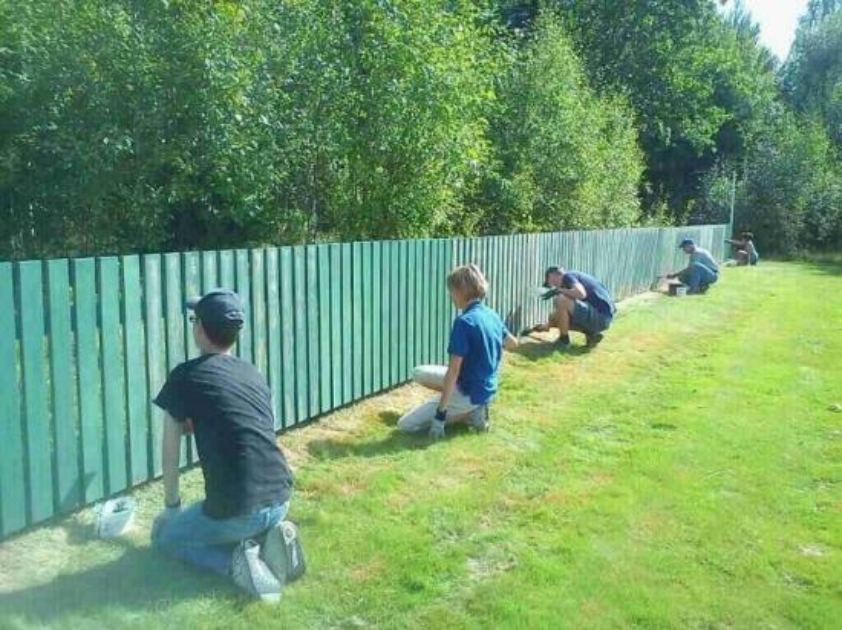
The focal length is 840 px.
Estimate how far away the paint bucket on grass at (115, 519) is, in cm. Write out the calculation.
Edge pixels: (116, 497), (116, 537)
True size ≈ 21.0 cm
Size in the image = 537 - 497 = 40 px
Depth = focal length · true size / size in the image = 840 · 21.0 / 40 = 441.0 cm
